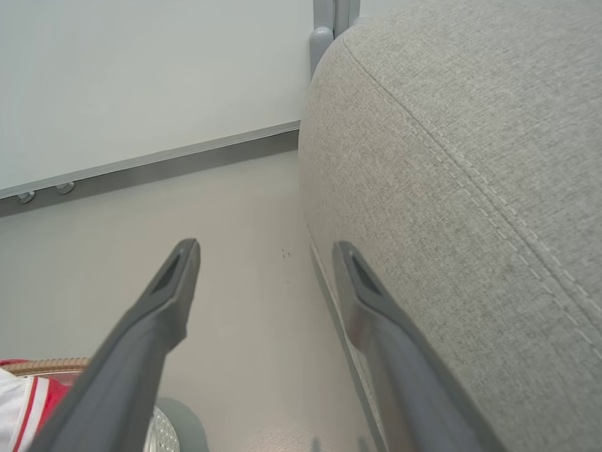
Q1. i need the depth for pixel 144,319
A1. 2.9 inches

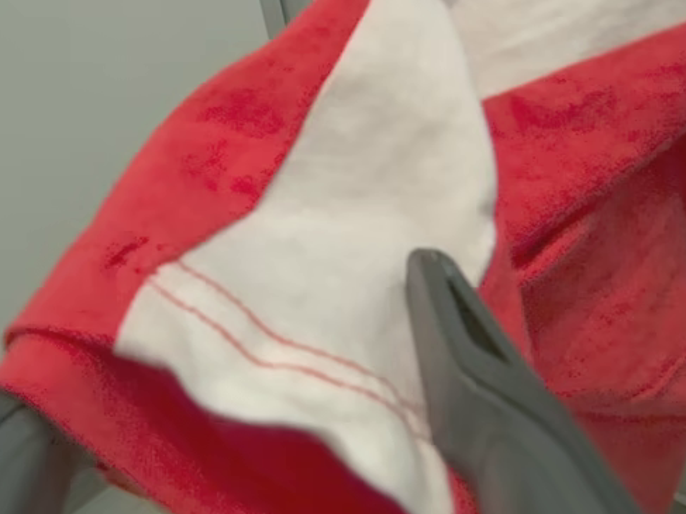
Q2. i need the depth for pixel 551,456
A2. 2.9 inches

